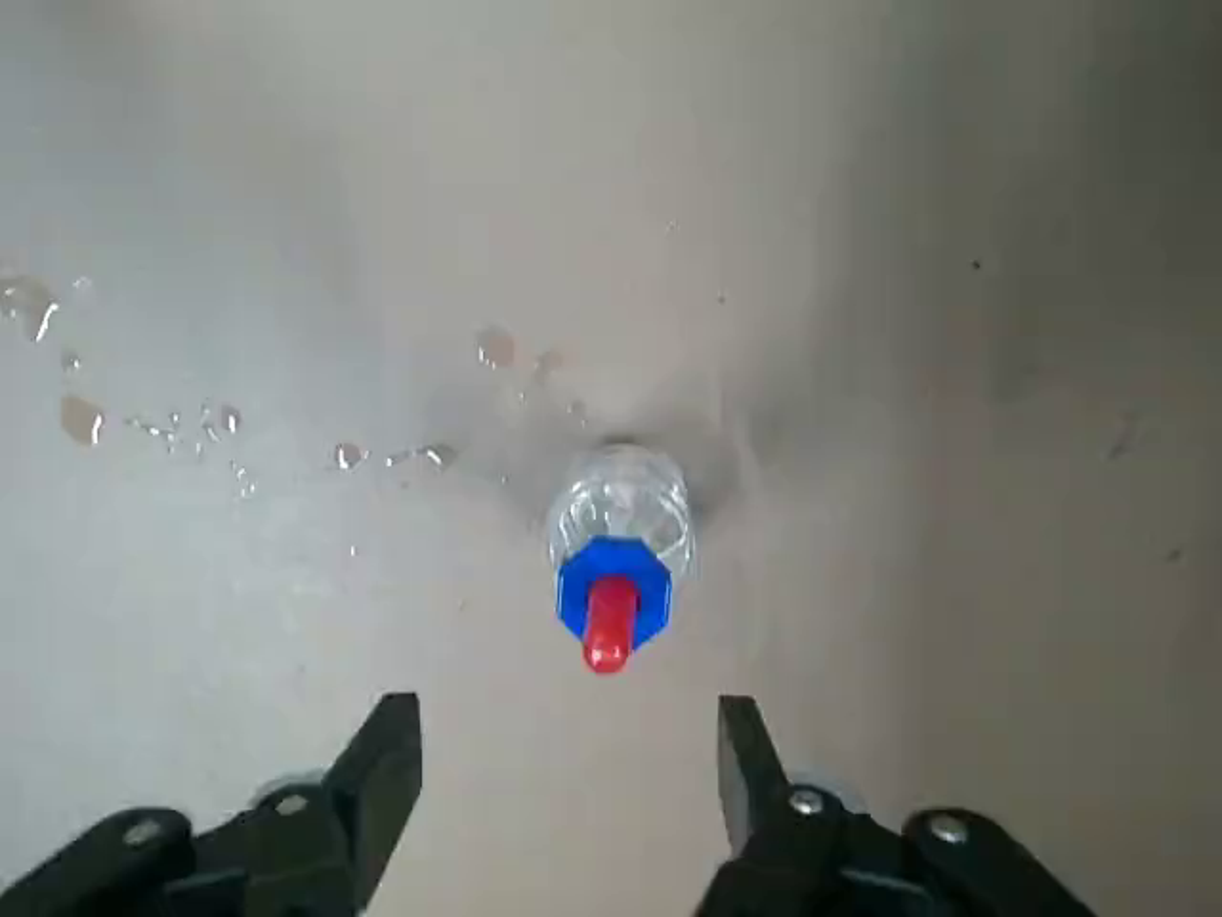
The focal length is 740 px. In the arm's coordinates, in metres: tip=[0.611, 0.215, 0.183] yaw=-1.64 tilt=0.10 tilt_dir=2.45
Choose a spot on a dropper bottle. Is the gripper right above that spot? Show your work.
Dropper bottle: pixel (617, 533)
Going straight down, the gripper lands at: (595, 617)
Gap right in the picture ≈ 0.004 m
Gap up in the picture ≈ 0.013 m
Picture right, in the arm's axes = (cos(yaw), sin(yaw)) = (cos(-1.64), sin(-1.64)) = (-0.069, -0.998)
Picture up, in the arm's axes = (-sin(yaw), cos(yaw)) = (0.998, -0.069)
Move = gap right · picture right + gap up · picture up = 0.004 · (-0.069, -0.998) + 0.013 · (0.998, -0.069) = (0.013, -0.005) m
Target = tip + move = (0.611, 0.215) + (0.013, -0.005) = (0.624, 0.210) m
Length of the move = √(0.013² + (-0.005)²) = 0.014 m
Lined up (within 0.02 m)? 0.014 < 0.02, so yes
